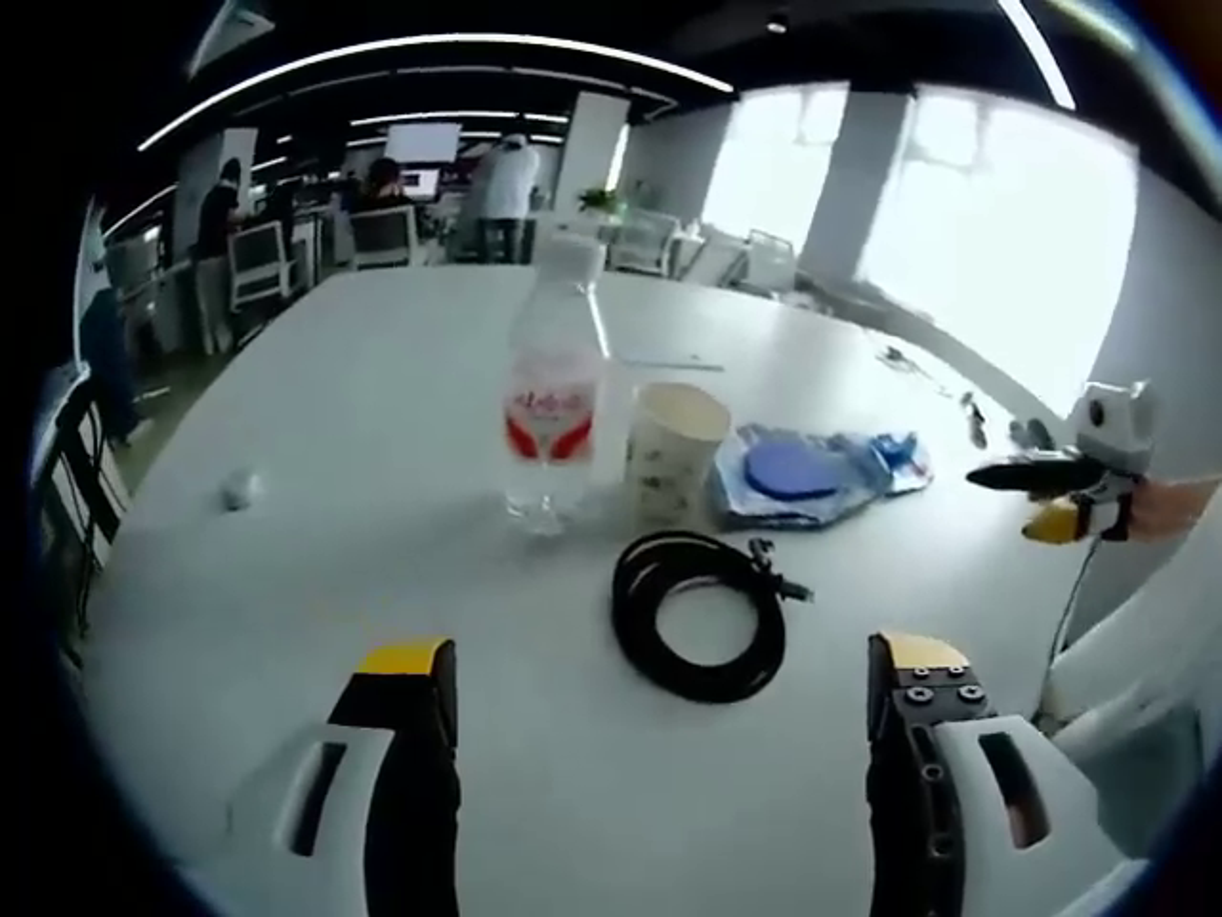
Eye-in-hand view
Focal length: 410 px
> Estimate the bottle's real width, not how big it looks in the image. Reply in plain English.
The real-world width of the bottle is close to 45 mm.
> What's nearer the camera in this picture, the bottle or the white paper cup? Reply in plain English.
Between the bottle and the white paper cup, the lens is nearest to the bottle.
